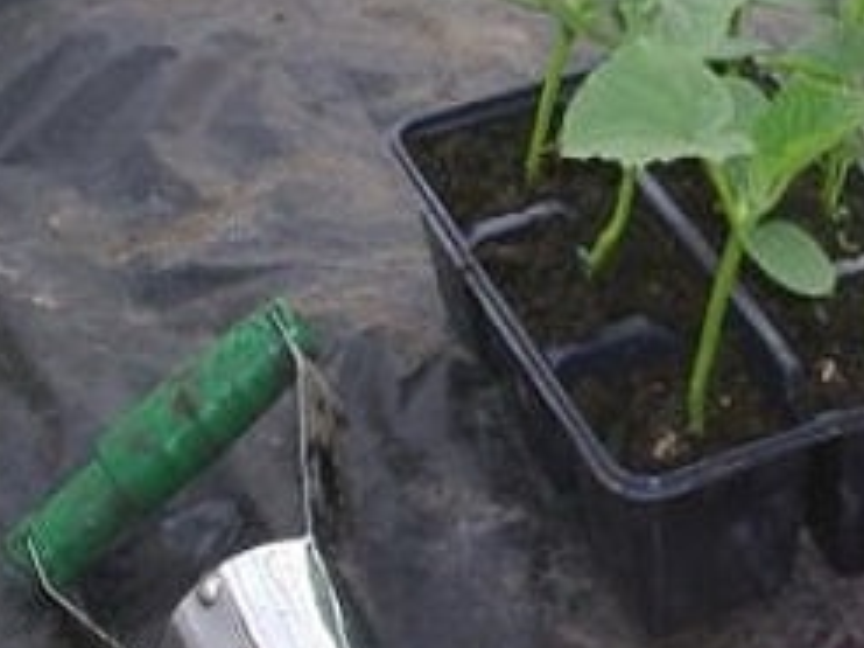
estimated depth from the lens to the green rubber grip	743 mm.
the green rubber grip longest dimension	134 mm.
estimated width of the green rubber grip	33 mm.
